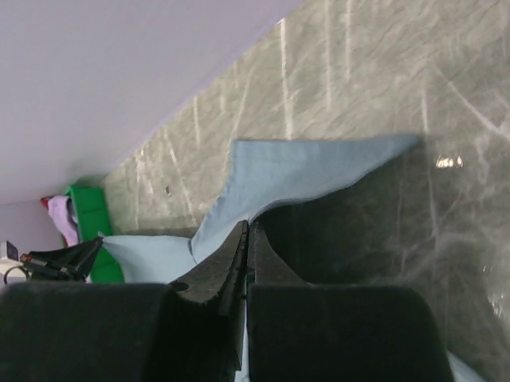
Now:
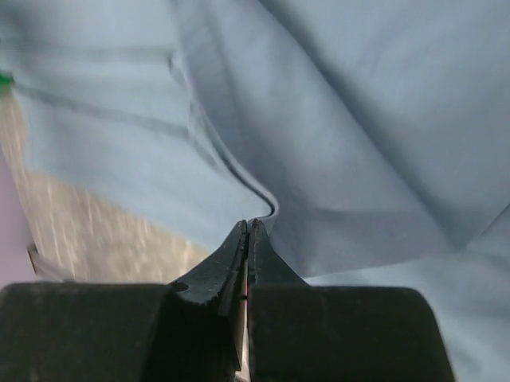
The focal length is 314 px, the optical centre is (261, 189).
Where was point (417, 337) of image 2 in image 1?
on the gripper
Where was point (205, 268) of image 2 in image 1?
on the gripper
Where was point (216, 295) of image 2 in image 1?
on the gripper
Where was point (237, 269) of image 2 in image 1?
on the gripper
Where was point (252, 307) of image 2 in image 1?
on the gripper
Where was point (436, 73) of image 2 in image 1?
out of view
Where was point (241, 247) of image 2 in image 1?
on the gripper
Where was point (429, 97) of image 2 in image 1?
out of view
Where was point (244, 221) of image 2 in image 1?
on the gripper
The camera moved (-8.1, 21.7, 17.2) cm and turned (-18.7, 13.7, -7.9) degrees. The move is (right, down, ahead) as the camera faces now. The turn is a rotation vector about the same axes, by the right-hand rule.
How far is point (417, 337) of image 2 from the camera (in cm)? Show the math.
In image 1: it moves with the camera, so can't triangulate
Depth by eye ≈ 3.0 cm
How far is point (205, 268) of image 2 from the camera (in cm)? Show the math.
In image 1: it moves with the camera, so can't triangulate
Depth by eye ≈ 8.8 cm
